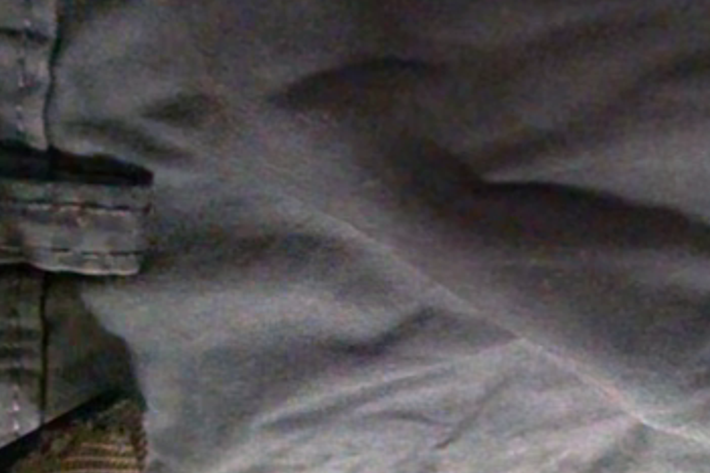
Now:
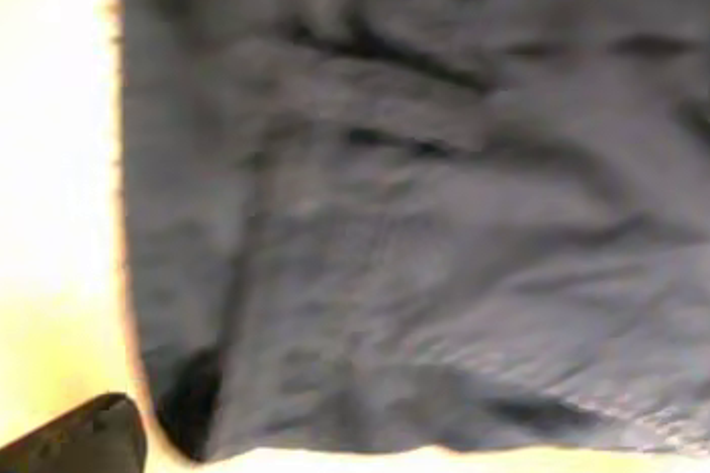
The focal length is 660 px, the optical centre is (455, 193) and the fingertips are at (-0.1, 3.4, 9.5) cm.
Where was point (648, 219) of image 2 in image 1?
[436, 312]
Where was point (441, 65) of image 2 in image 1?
[51, 150]
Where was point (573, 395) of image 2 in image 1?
out of view
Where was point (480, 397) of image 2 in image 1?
out of view
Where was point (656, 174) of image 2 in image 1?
[425, 259]
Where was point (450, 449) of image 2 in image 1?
out of view
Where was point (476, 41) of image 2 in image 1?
[89, 107]
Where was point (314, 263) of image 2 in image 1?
out of view
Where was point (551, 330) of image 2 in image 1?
[352, 454]
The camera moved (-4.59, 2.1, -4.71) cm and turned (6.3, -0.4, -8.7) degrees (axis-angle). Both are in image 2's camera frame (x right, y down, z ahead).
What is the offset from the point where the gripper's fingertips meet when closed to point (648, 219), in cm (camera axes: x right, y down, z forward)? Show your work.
Same point in image 1: (436, 312)
Lens distortion: small
Without the rotation = (436, 312) rotated by (-6.3, 0.4, 8.7) degrees = (416, 384)
Parallax in x = 416 - 648 = -232 px
Pixels from centre = 416 - 455 = -39 px
Depth = (focal length * move right - pixels from centre * move ahead) / parallax = (660 * (-4.59) - (-39) * (-4.71)) / (-232) = (-3029.4 - 183.69) / (-232) = -3213.09 / (-232) = 13.8 cm
Right of the camera = (x - centre x) * depth / focal length = (648 - 455) * 13.8 / 660 = 4.0 cm
Down from the camera = (y - centre y) * depth / focal length = (219 - 193) * 13.8 / 660 = 0.5 cm
Offset = (right, down, depth) - fingertips = (4.0, 0.5, 13.8) - (-0.1, 3.4, 9.5) = (4.1, -2.9, 4.3) cm
Would closing now pinch that exact spot? no
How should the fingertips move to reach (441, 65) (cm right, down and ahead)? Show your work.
Same point in image 1: (51, 150)
Lens distortion: small
Without the rotation = (51, 150) rotated by (-6.3, 0.4, 8.7) degrees = (65, 163)
Parallax in x = 65 - 441 = -376 px
Pixels from centre = 65 - 455 = -390 px
Depth = (focal length * move right - pixels from centre * move ahead) / parallax = (660 * (-4.59) - (-390) * (-4.71)) / (-376) = (-3029.4 - 1836.9) / (-376) = -4866.3 / (-376) = 12.9 cm
Right of the camera = (x - centre x) * depth / focal length = (441 - 455) * 12.9 / 660 = -0.3 cm
Down from the camera = (y - centre y) * depth / focal length = (65 - 193) * 12.9 / 660 = -2.5 cm
Offset = (right, down, depth) - fingertips = (-0.3, -2.5, 12.9) - (-0.1, 3.4, 9.5) = (-0.2, -5.9, 3.4) cm
Would closing now pinch that exact spot? no
